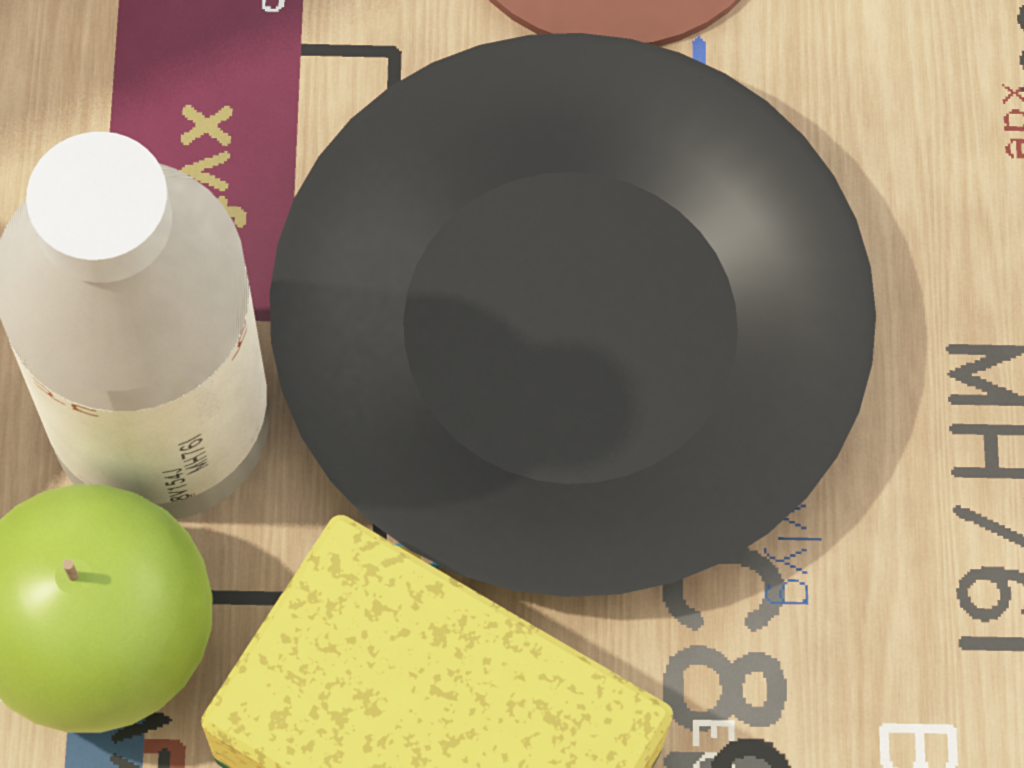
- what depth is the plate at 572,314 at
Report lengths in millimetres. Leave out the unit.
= 735
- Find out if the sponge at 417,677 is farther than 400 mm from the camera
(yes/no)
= Yes
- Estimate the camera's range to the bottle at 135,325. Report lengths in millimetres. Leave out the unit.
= 613
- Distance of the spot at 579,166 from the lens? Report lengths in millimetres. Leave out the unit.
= 749
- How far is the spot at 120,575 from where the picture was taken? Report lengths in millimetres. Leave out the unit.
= 655
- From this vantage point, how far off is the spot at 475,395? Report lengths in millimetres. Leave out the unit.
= 727
